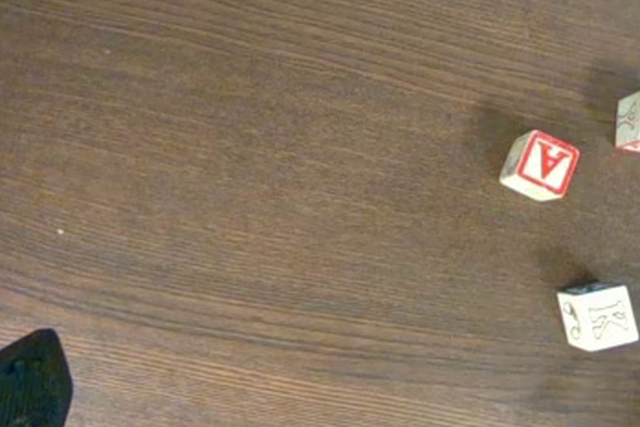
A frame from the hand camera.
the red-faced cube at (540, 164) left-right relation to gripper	right
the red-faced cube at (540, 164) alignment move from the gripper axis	right by 3.9 inches / down by 3.2 inches
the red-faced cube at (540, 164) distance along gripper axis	8.9 inches
